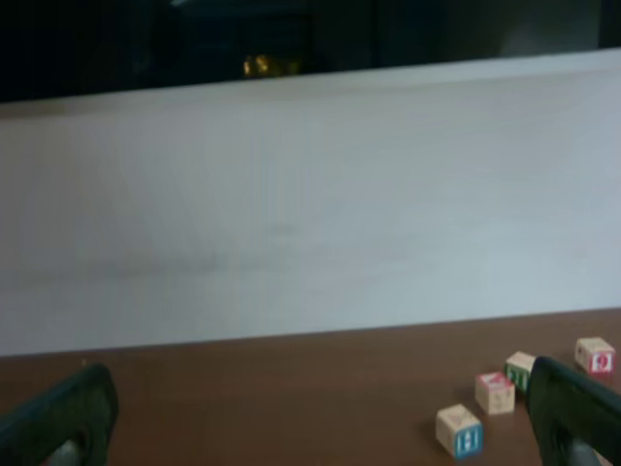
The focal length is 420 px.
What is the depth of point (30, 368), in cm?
62.7
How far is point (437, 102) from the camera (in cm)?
58.6
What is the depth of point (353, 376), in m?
0.544
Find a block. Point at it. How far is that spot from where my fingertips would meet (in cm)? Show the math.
Where the fingertips would meet: at (320, 382), depth: about 9.5 cm
Block: at (459, 434), depth: about 39.0 cm
Forward = object depth - fingertip depth = 39.0 - 9.5 = 29.5 cm
Right of the fingertips: about 12.8 cm
Down from the fingertips: about 15.3 cm
Distance = sqrt(forward^2 + right^2 + down^2) = sqrt(29.5^2 + 12.8^2 + 15.3^2) = 35.6 cm
